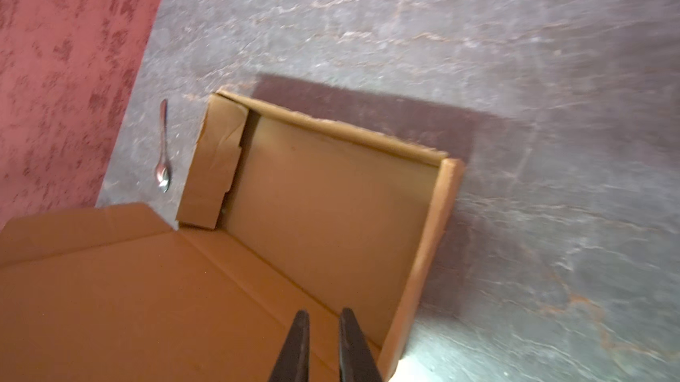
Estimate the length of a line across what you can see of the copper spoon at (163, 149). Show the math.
True size: about 16.6 cm
Edge pixels: (163, 99), (163, 192)
Size in pixels = 192 - 99 = 93 px
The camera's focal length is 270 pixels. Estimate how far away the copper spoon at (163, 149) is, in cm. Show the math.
Depth = focal length * true size / size in pixels = 270 * 16.6 / 93 = 48.2 cm
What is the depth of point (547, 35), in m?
0.20
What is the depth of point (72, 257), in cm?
23.0
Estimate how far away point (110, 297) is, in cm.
20.2
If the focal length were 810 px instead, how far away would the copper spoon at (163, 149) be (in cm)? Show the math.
Depth = focal length * true size / size in pixels = 810 * 16.6 / 93 = 144.6 cm
